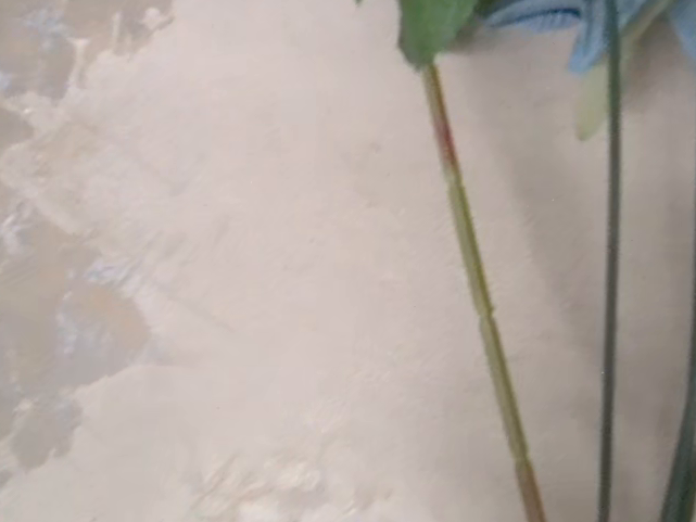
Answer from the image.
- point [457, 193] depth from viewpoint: 0.17 m
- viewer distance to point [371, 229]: 0.17 m
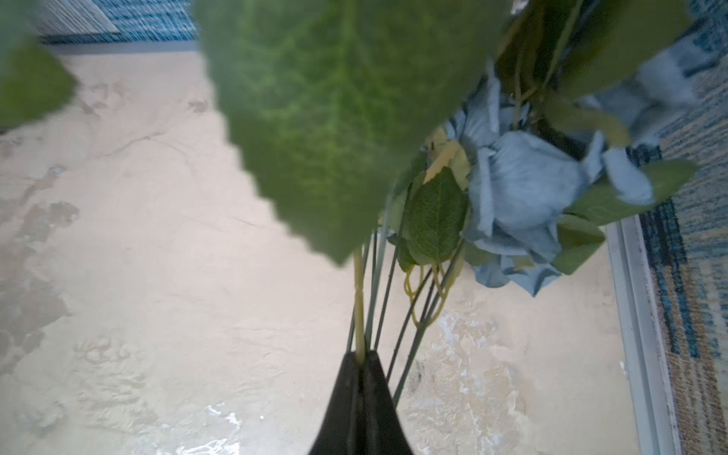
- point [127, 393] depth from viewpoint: 0.20 m
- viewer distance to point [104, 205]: 0.25 m
